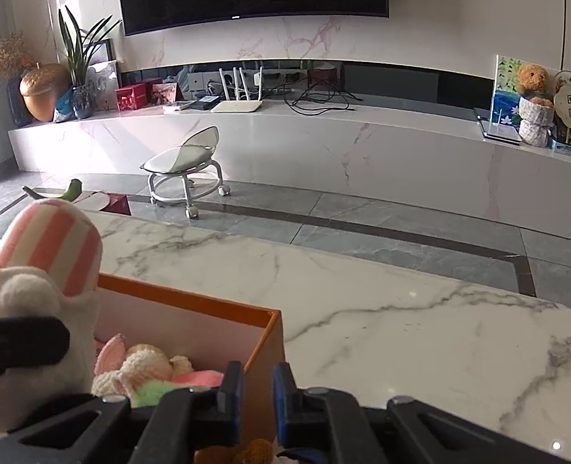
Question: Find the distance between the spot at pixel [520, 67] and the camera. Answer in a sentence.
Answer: In this image, the depth of the spot at pixel [520, 67] is roughly 1.21m.

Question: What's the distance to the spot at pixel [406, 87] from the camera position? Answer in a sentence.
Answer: The distance from the camera to the spot at pixel [406, 87] is 1.51m.

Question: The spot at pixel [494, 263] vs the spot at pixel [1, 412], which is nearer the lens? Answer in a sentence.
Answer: Of the two, the spot at pixel [494, 263] and the spot at pixel [1, 412], the one nearest the camera is the spot at pixel [1, 412].

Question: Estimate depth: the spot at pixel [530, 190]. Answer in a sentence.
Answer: In this image, the depth of the spot at pixel [530, 190] is roughly 1.23m.

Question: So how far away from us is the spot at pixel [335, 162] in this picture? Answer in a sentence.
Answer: The range from the camera to the spot at pixel [335, 162] is 1.48m.

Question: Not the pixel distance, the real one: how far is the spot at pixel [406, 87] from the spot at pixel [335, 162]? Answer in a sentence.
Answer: Between the spot at pixel [406, 87] and the spot at pixel [335, 162], the distance is 0.46m.

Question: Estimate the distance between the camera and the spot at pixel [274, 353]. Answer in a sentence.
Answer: The distance from the camera to the spot at pixel [274, 353] is 0.24m.

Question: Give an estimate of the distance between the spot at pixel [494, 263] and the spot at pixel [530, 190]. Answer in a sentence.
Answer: The distance separating the spot at pixel [494, 263] and the spot at pixel [530, 190] is roughly 0.36m.

